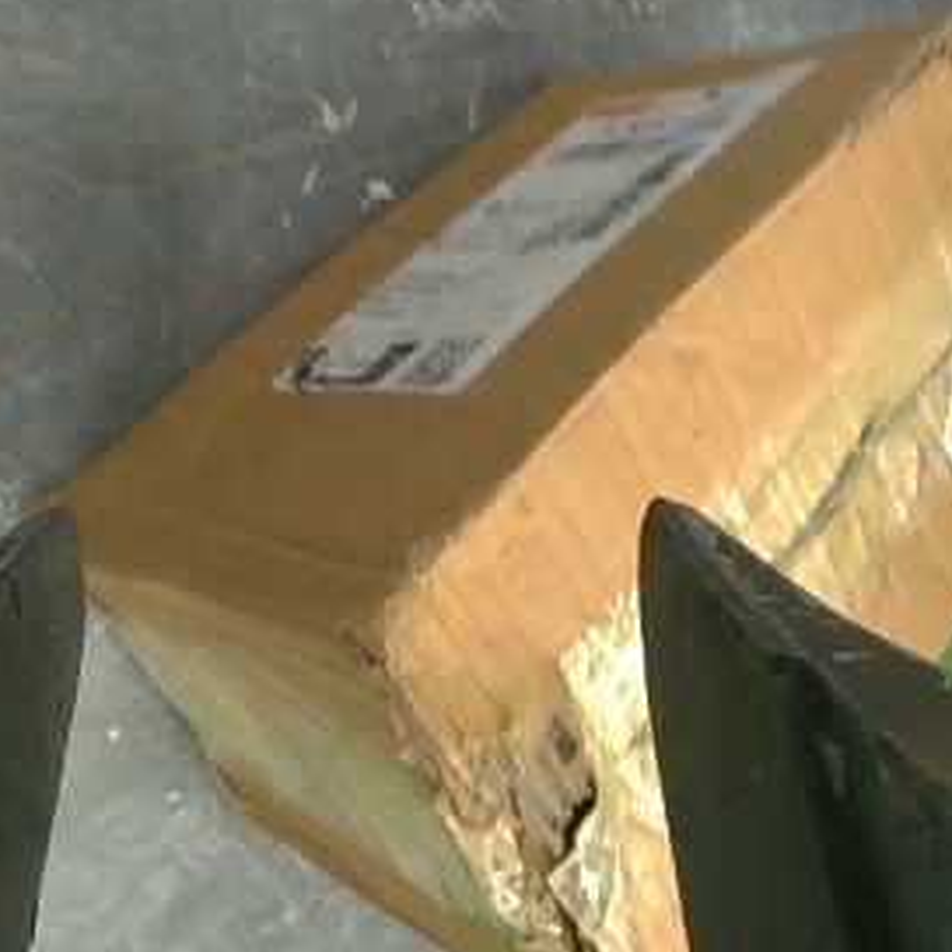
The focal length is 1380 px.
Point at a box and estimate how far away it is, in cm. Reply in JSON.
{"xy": [750, 288], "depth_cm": 25.7}
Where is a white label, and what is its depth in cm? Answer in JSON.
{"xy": [421, 334], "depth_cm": 28.9}
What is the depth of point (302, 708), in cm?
25.0
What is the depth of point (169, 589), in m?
0.262
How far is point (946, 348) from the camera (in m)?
0.294
